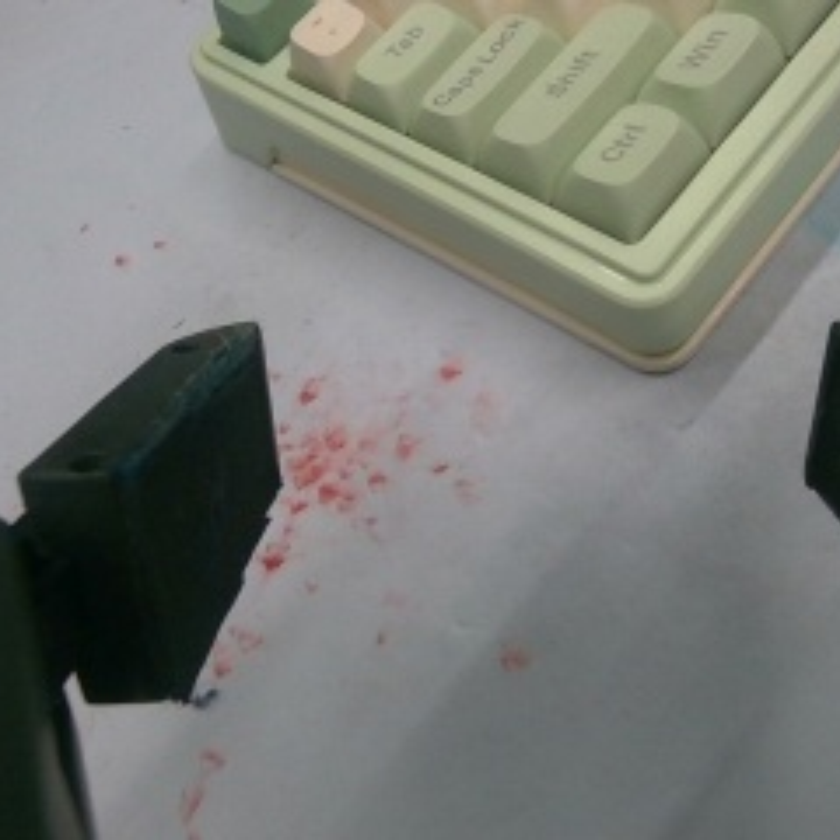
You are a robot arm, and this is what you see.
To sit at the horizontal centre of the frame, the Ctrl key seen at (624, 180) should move left.
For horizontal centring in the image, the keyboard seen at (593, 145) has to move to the left.
